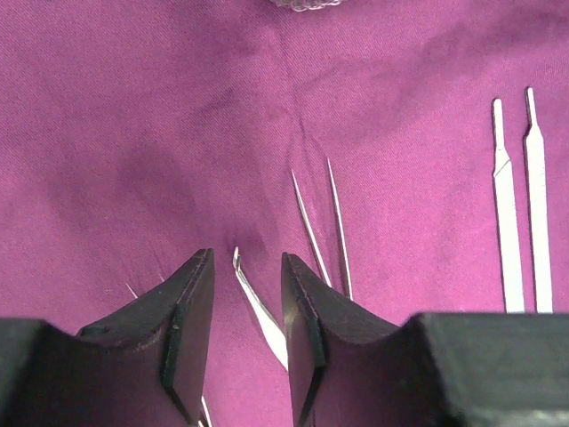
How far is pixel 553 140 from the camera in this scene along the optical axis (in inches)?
7.56

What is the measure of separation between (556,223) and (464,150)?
0.07 meters

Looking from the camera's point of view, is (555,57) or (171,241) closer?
(171,241)

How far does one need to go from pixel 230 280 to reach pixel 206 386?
0.181 feet

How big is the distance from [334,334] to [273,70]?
11.2cm

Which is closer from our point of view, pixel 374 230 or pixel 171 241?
pixel 171 241

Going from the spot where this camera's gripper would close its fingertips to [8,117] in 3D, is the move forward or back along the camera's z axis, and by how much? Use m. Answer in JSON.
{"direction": "back", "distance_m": 0.019}

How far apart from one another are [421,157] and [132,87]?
4.92 inches

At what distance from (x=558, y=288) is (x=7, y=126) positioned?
27.2 centimetres

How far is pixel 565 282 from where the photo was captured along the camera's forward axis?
218mm

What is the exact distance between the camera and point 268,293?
0.571ft

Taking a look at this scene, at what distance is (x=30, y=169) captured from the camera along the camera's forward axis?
0.14 m

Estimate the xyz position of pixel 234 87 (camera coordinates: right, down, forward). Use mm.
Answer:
(-20, -49, 147)

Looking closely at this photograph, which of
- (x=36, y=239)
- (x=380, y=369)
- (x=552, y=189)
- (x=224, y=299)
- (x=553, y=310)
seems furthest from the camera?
(x=553, y=310)

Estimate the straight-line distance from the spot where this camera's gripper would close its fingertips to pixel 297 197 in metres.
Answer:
0.04

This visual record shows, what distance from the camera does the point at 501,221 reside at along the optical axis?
7.74 inches

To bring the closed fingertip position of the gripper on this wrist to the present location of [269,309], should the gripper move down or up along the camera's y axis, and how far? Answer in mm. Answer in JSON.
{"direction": "down", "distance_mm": 25}

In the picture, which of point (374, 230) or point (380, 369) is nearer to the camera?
point (380, 369)

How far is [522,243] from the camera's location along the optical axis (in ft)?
0.67

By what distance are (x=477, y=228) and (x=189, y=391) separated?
0.16 metres

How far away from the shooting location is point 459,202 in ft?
0.62

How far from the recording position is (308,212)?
0.553 feet

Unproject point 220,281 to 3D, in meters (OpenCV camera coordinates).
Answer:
(-0.029, 0.030, 0.167)

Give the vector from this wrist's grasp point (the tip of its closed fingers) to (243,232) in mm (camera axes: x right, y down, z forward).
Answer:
(-3, -11, 15)

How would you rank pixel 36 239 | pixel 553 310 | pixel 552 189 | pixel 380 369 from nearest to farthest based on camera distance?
pixel 380 369 < pixel 36 239 < pixel 552 189 < pixel 553 310

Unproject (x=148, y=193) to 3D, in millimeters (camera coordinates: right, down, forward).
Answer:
(-54, -8, 149)

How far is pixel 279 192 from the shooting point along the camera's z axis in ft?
0.54
